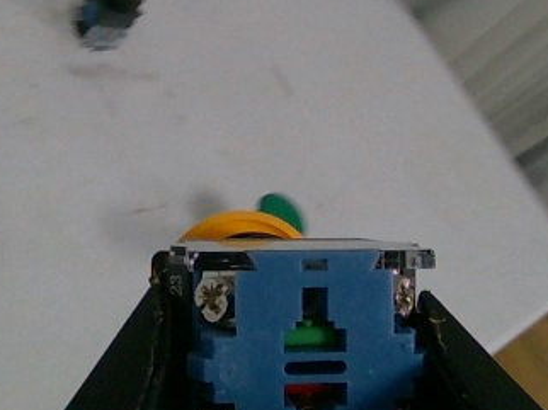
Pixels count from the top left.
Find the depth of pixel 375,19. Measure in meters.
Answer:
0.865
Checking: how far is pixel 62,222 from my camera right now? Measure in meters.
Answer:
0.420
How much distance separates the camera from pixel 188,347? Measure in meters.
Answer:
0.088
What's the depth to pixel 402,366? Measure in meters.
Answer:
0.089
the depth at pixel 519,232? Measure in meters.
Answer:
0.834
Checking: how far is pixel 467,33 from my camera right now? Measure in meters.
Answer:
0.949
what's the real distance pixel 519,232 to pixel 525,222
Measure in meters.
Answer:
0.030
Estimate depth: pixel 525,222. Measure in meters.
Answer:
0.858
